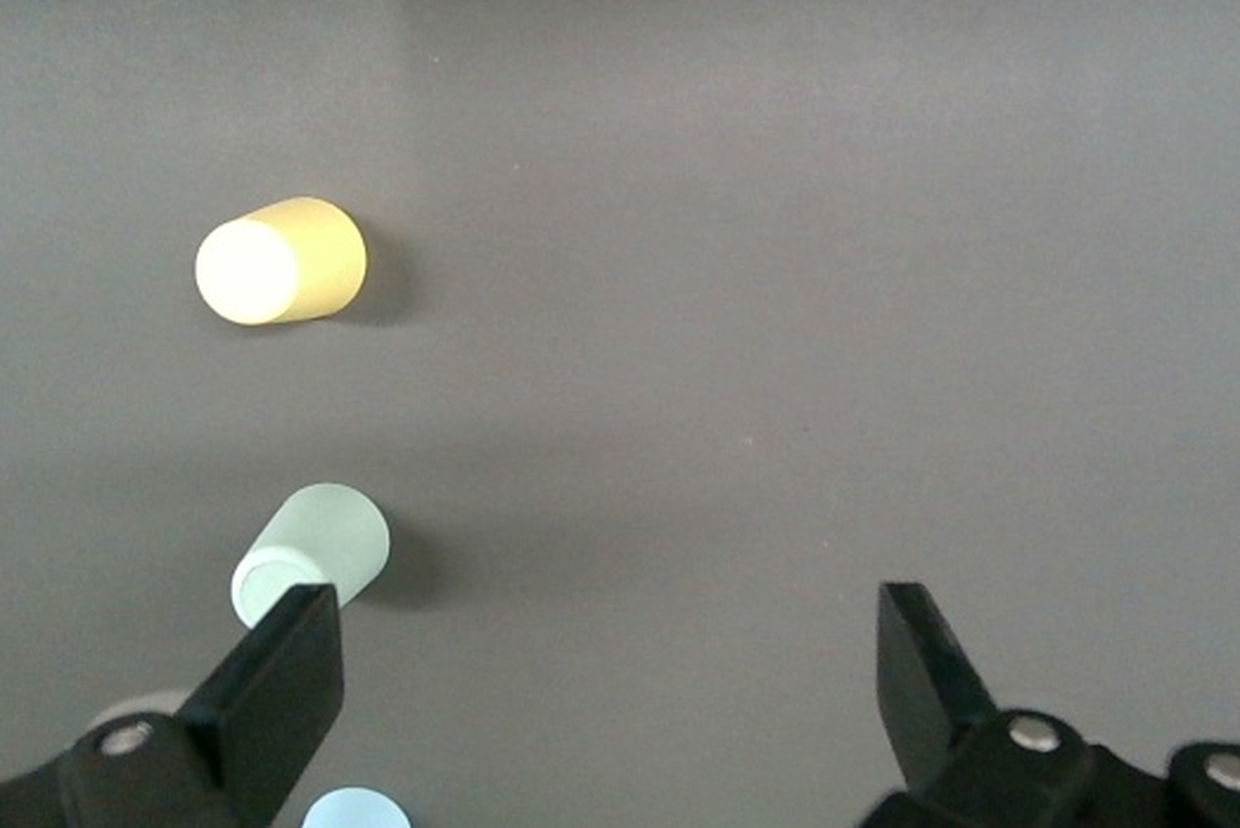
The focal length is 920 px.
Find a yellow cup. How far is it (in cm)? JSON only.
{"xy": [283, 264], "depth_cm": 48.9}
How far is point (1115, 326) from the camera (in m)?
0.584
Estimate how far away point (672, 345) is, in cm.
58.4
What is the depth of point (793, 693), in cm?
61.6
